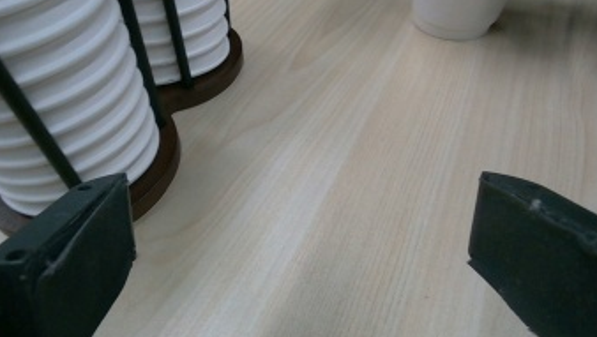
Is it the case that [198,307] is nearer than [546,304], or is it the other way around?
[546,304]

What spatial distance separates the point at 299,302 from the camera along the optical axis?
162 millimetres

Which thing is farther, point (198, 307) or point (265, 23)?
point (265, 23)

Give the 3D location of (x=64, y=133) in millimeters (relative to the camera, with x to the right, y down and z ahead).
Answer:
(-93, -14, 145)

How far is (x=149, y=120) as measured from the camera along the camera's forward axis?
192 mm

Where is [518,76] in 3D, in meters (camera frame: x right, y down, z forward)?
(0.149, -0.063, 0.268)

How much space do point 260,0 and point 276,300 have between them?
275 mm

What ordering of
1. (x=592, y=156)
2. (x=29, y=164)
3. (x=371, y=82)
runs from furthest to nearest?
1. (x=371, y=82)
2. (x=592, y=156)
3. (x=29, y=164)

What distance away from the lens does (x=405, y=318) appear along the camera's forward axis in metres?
0.159

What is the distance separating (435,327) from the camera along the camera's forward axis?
157mm

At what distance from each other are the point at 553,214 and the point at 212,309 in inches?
5.11

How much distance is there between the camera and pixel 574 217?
0.072 meters

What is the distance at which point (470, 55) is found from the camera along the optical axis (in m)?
0.285

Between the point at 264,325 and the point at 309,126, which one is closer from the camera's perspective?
the point at 264,325

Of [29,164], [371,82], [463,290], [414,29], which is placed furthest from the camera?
[414,29]

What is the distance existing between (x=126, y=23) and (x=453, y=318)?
0.632ft

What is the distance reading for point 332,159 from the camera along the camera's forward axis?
21.7 cm

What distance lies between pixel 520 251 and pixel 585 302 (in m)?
0.015

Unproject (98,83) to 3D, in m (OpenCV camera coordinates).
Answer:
(-0.079, -0.033, 0.144)

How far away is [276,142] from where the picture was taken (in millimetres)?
225

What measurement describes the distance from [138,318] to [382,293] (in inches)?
4.04

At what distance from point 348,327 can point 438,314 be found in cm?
3.7

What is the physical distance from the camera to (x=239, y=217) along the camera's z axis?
0.622ft
